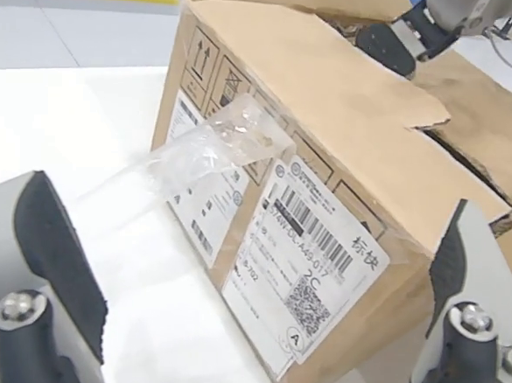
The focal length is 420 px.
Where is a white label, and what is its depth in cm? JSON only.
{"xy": [308, 260], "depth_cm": 23.2}
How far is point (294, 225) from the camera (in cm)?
23.5
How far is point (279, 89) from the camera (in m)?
0.235
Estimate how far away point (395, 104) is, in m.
0.269
